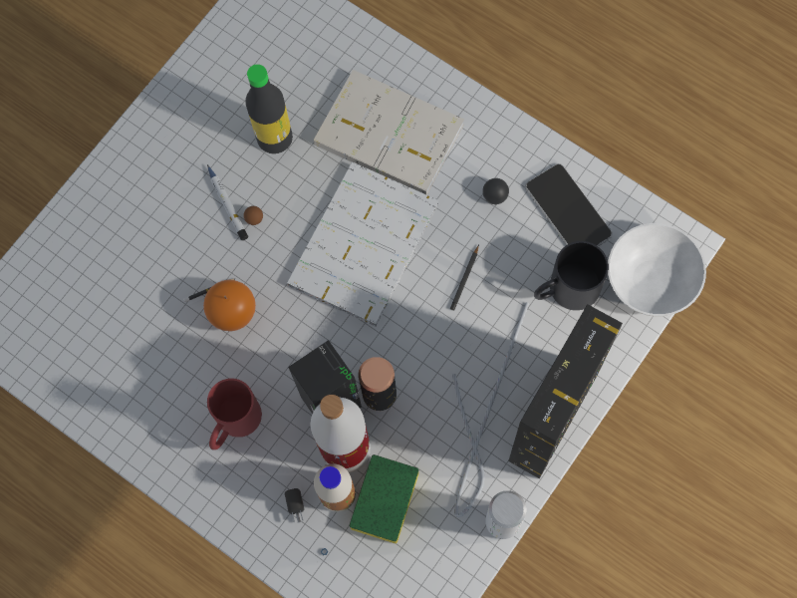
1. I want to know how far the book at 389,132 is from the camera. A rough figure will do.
about 2.2 m
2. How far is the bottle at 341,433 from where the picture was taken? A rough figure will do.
about 1.8 m
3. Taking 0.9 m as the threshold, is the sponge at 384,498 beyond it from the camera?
yes
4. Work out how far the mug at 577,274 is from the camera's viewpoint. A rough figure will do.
about 2.1 m
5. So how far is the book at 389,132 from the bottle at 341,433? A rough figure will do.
about 0.6 m
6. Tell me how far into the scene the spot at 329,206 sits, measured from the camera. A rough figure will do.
about 2.1 m
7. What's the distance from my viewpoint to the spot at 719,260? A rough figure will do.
about 3.0 m
